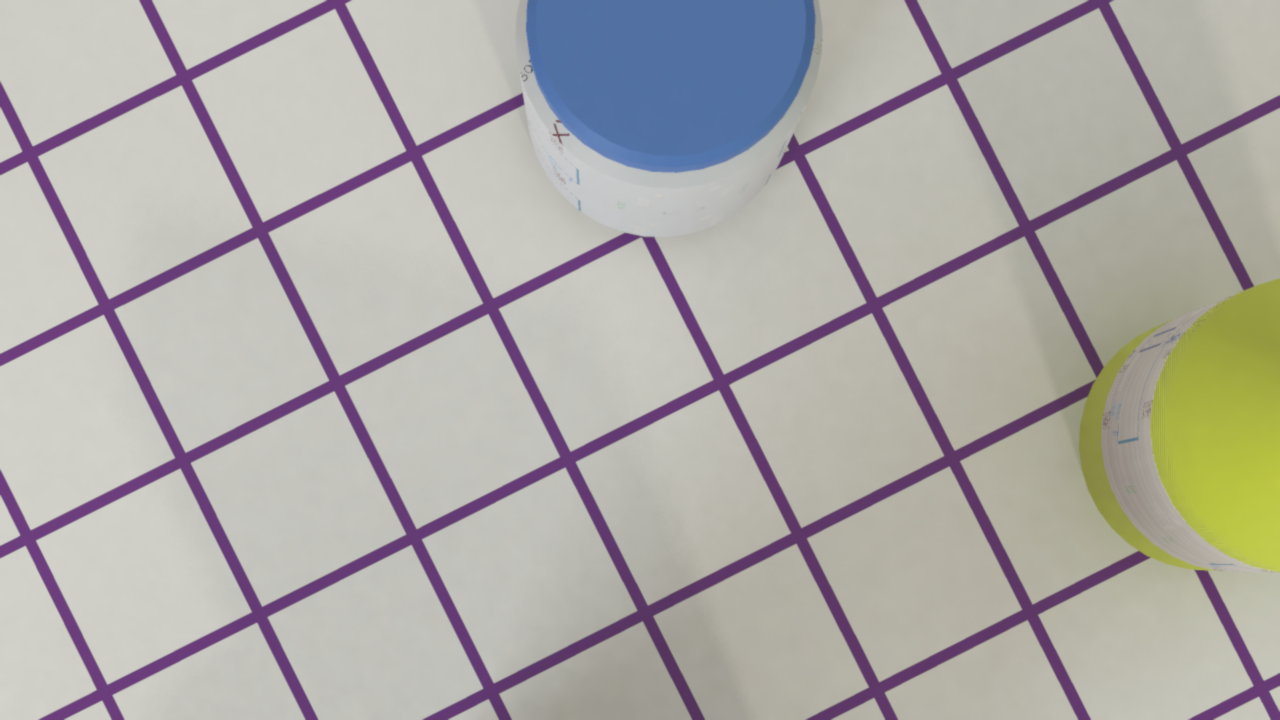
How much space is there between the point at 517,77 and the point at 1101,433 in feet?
0.53

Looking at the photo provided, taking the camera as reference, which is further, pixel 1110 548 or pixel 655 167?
pixel 1110 548

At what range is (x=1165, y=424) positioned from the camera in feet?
2.47

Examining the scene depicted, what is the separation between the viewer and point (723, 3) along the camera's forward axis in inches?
29.40

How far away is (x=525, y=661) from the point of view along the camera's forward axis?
88.3cm

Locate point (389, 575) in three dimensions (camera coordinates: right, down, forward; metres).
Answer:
(-0.059, 0.051, 0.884)

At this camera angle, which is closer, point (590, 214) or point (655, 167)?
point (655, 167)

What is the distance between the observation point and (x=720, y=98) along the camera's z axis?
29.36 inches

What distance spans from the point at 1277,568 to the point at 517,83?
0.23 metres

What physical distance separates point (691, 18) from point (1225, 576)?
0.733 ft

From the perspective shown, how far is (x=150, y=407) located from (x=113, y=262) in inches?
1.39

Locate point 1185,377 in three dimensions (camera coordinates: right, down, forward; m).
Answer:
(0.108, 0.003, 0.745)

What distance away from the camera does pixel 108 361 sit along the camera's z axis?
0.89 metres

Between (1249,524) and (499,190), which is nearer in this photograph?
(1249,524)

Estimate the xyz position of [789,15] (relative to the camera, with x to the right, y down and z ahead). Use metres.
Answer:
(0.030, -0.068, 0.747)

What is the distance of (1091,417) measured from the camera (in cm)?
86.9

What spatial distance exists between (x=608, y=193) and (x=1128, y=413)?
121 mm

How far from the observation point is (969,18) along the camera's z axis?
0.89m

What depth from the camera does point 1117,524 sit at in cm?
87.2

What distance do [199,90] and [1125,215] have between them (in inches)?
8.71

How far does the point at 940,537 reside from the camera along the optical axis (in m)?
0.89
